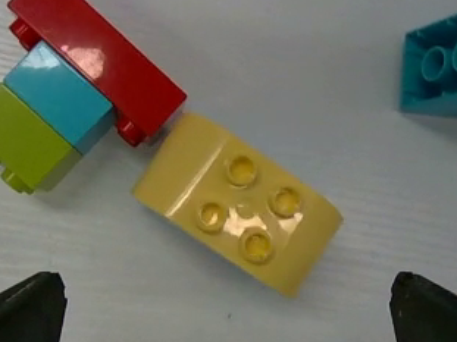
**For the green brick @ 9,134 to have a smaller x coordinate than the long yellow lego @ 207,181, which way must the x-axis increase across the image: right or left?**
Right

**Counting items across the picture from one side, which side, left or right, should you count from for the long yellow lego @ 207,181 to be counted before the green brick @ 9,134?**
Right

